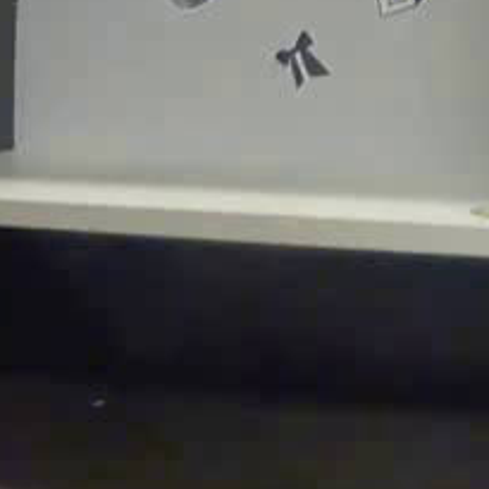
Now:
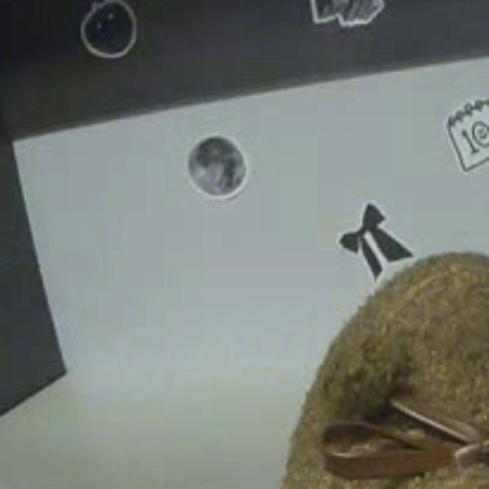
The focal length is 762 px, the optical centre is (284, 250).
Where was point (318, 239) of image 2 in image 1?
[257, 52]
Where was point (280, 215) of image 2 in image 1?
[230, 30]
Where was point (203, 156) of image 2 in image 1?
out of view
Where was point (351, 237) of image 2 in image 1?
[284, 54]
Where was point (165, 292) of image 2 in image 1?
[120, 86]
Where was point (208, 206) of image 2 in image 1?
[176, 16]
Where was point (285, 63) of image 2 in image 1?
out of view
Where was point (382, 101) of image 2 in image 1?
out of view
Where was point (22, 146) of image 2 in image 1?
out of view
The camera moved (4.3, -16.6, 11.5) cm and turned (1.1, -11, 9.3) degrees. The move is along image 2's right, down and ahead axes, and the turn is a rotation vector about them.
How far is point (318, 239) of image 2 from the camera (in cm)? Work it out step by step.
Same point in image 1: (257, 52)
Lens distortion: too large to triangulate
Depth by eye ~ 48.7 cm
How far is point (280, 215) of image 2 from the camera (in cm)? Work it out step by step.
Same point in image 1: (230, 30)
Lens distortion: too large to triangulate
Depth by eye ~ 49.0 cm
